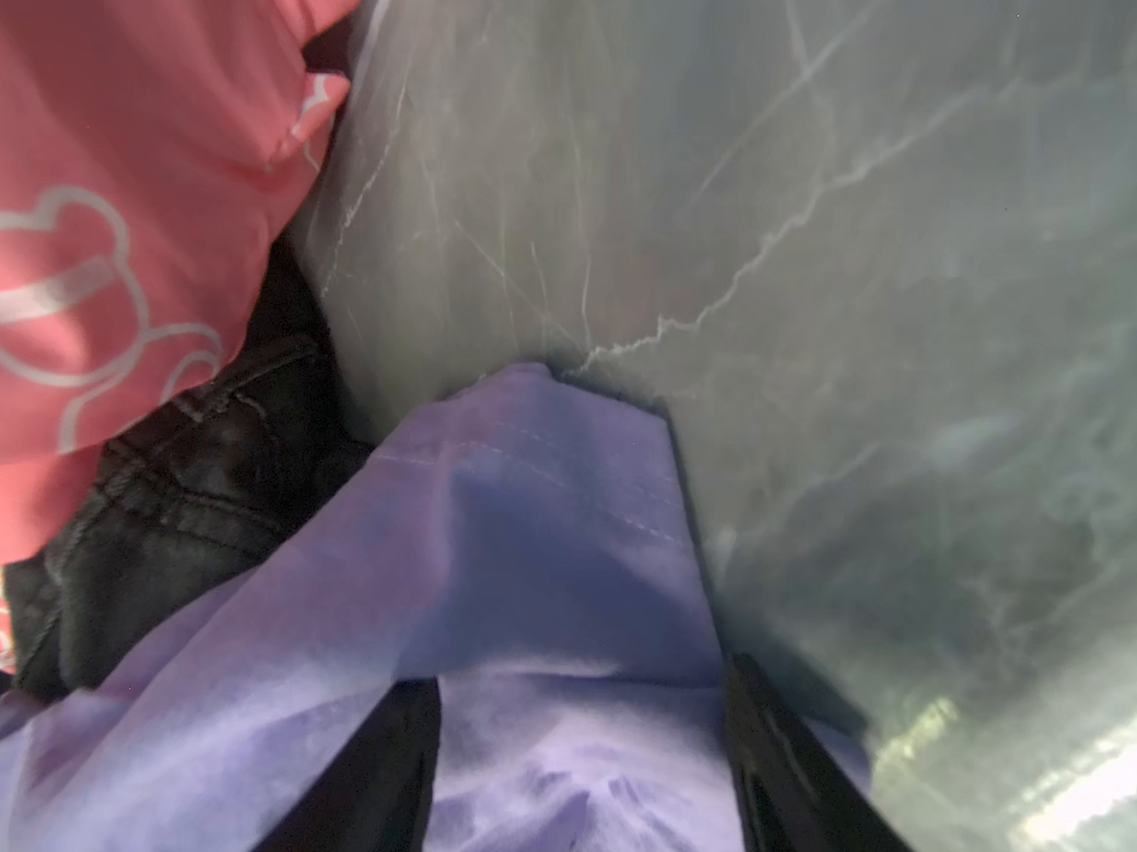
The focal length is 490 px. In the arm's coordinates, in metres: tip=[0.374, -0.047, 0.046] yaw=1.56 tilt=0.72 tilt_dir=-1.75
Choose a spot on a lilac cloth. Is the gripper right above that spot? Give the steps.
Lilac cloth: at (565, 657)
Going straight down, the gripper lands at: (576, 680)
Error right in the image: about -0.001 m
Error up in the image: about 0.006 m
Image right, in the arm's axes = (cos(yaw), sin(yaw)) = (cos(1.56), sin(1.56)) = (0.011, 1.000)
Image up, in the arm's axes = (-sin(yaw), cos(yaw)) = (-1.000, 0.011)
Move = error right * image right + error up * image up = -0.001 * (0.011, 1.000) + 0.006 * (-1.000, 0.011) = (-0.006, -0.001) m
Goal = tip + move = (0.374, -0.047) + (-0.006, -0.001) = (0.368, -0.048) m
Length of the move = sqrt((-0.006)^2 + (-0.001)^2) = 0.006 m
Lined up (within 0.02 m)? 0.006 < 0.02, so yes
